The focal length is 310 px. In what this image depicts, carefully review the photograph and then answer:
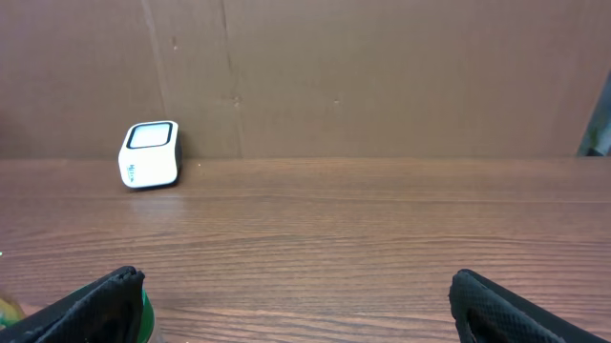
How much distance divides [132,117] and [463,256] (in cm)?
63.4

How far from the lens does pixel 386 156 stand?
2.021ft

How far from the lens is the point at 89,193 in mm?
527

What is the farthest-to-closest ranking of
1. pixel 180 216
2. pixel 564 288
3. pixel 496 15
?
pixel 496 15
pixel 180 216
pixel 564 288

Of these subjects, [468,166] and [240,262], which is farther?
[468,166]

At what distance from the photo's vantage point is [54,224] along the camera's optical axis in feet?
1.467

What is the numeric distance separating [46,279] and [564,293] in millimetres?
551

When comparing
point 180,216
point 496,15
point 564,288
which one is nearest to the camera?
point 564,288

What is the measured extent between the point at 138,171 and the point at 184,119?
15.8cm

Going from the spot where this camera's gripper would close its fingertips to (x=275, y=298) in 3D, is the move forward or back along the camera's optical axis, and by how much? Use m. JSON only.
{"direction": "forward", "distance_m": 0.218}

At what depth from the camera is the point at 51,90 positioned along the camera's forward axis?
24.35 inches

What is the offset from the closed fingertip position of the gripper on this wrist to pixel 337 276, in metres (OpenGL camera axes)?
(0.038, -0.081, -0.241)

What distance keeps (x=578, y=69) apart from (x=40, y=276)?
834mm

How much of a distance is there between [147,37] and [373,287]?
558 millimetres

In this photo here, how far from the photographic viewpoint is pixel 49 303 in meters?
0.318

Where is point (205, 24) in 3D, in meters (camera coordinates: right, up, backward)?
(-0.169, 0.254, -0.537)

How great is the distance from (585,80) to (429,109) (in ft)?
0.845

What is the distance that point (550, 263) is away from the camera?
13.45 inches

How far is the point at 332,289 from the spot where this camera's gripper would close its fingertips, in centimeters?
24.5

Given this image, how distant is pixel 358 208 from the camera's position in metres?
0.455

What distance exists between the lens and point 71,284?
1.115 feet

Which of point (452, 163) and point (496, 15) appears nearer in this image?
point (496, 15)

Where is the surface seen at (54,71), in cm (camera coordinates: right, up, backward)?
(-48.6, 19.3, -60.1)

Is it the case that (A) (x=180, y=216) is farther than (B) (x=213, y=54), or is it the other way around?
(B) (x=213, y=54)

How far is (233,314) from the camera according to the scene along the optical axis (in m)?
0.297

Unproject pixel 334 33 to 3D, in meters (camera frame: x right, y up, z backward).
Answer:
(0.054, 0.232, -0.526)

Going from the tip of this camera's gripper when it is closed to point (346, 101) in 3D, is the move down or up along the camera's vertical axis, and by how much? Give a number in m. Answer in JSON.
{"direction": "up", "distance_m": 0.162}
